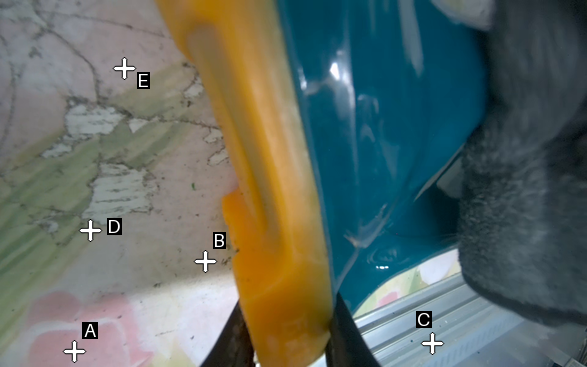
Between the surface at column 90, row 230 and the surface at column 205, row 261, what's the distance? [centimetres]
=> 5.2 cm
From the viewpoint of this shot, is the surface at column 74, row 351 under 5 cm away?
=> No
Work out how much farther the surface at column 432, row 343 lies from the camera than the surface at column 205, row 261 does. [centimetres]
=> 10.7 cm
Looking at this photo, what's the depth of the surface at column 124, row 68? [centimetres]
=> 8.3 cm
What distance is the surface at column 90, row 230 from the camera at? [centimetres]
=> 9.2 cm
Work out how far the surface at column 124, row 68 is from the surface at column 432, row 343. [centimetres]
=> 33.4 cm
